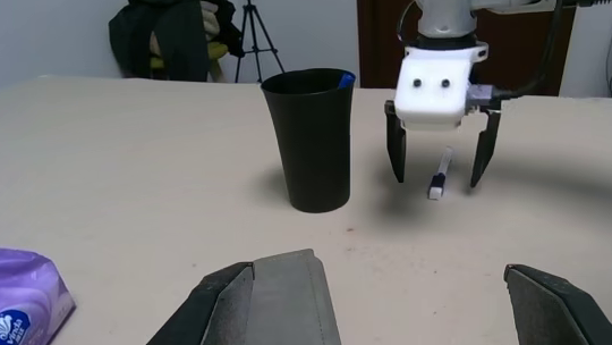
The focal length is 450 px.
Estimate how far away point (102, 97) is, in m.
0.836
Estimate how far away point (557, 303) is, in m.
0.091
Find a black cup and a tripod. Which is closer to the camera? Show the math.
Black cup: at (309, 101), depth ≈ 34.6 cm
Tripod: at (249, 9), depth ≈ 216.0 cm
Depths: 34.6 < 216.0
Closer: black cup
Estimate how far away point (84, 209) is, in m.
0.456
